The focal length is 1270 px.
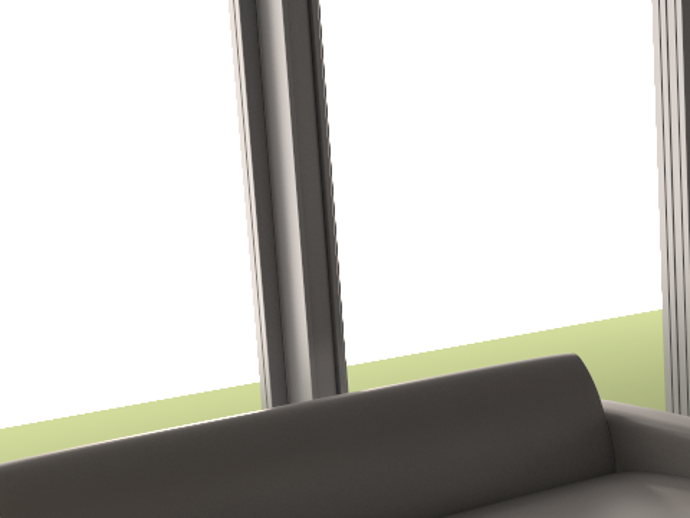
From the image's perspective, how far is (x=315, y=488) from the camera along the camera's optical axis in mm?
3247

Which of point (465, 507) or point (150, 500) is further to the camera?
point (465, 507)

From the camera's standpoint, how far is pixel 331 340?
3.81 m

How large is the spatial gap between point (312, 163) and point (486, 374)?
0.80 m

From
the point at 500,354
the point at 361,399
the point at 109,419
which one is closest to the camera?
the point at 361,399

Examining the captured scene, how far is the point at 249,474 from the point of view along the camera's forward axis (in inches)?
125

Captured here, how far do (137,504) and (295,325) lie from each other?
3.07 ft

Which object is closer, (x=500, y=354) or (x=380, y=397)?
(x=380, y=397)

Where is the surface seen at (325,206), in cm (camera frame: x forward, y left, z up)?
(377, 6, 15)

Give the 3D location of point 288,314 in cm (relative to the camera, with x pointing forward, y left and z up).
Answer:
(384, 17, -17)

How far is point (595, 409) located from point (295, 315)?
3.08 ft

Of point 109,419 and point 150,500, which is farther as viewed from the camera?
point 109,419

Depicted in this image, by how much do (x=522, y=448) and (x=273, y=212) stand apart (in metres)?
1.02

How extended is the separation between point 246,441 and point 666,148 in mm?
2238

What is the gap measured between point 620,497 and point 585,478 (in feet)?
1.13

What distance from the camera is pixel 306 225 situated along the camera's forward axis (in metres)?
3.75

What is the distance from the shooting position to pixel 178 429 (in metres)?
3.18

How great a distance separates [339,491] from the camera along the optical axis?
328 centimetres

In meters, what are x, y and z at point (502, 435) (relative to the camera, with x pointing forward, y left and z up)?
(3.56, -0.44, -0.50)

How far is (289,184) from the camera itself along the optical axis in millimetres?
3738

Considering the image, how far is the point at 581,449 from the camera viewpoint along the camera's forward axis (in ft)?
12.1

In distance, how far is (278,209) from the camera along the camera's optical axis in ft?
12.5

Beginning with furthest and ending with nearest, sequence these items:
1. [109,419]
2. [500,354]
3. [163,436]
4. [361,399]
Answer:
[500,354], [109,419], [361,399], [163,436]
